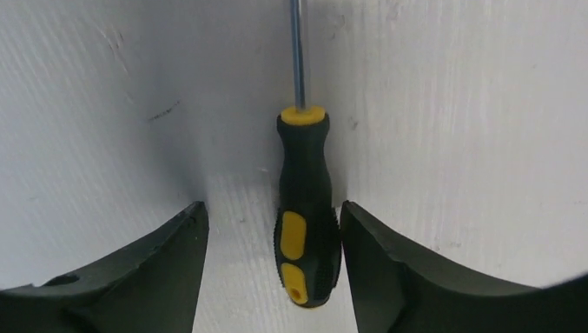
Any idea how far pixel (452,224) is from pixel (119,165) (centimeters)? Just the number.
=> 14.2
Please tell me whether pixel (337,122) or pixel (247,24) is farther from the camera.
=> pixel (337,122)
Is pixel (20,230) less than 6.1 centimetres out from the lens?
=> No.
